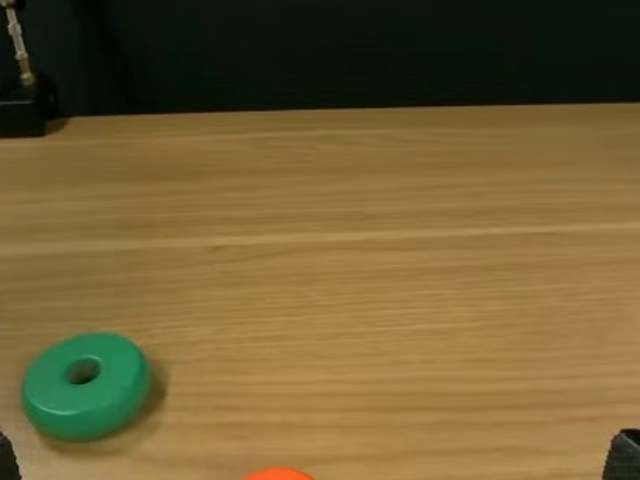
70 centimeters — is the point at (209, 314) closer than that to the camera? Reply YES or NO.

YES

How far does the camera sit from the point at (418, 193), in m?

Around 0.469 meters

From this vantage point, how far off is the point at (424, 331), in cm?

Around 33.8 centimeters

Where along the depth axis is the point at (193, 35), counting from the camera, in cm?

Around 65.2 centimeters

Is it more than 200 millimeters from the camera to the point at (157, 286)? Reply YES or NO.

YES

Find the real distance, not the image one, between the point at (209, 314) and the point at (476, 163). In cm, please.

Around 27.3 centimeters

